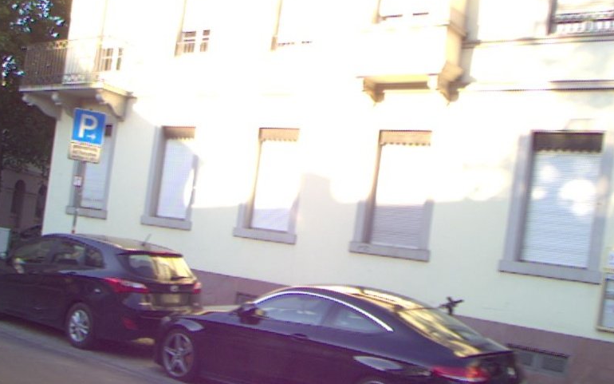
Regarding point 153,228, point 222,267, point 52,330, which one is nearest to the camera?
point 52,330

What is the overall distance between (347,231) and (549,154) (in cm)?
359

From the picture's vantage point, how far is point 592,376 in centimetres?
1091

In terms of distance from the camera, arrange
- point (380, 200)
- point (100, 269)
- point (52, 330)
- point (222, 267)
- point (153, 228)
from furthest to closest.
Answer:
point (153, 228) > point (222, 267) > point (380, 200) > point (52, 330) > point (100, 269)

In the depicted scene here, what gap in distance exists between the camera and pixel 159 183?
55.2 ft

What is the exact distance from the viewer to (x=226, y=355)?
29.1ft

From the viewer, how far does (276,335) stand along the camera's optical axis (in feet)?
27.5

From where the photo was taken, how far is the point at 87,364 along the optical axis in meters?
9.52

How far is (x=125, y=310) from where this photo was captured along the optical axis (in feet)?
33.3

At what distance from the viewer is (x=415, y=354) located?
7.58m

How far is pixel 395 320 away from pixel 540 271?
4.49m

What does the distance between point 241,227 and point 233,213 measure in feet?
1.27

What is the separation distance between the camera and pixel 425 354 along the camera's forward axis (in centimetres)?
738

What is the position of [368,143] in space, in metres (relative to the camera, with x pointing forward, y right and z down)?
(13.74, 1.04, -0.78)

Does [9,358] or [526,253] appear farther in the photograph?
[526,253]

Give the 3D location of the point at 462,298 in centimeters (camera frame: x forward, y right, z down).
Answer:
(1228, 242, 161)

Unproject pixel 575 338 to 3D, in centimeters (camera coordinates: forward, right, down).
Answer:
(1116, 377, 200)

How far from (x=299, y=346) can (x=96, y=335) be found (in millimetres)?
3507

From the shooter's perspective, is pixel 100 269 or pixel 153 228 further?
pixel 153 228

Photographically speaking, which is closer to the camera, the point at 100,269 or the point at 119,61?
the point at 100,269

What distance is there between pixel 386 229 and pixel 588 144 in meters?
3.51

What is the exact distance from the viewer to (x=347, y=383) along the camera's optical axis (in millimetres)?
7861

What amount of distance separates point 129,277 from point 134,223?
6.80 meters
